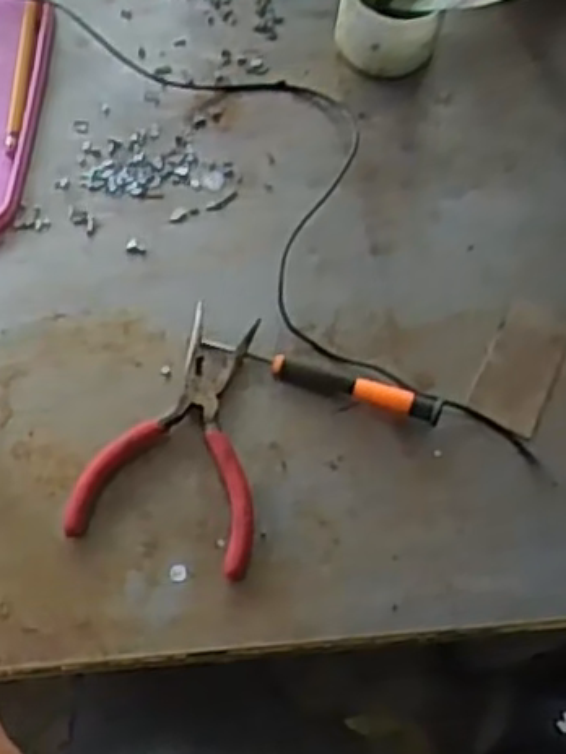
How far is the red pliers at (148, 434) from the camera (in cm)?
55.9
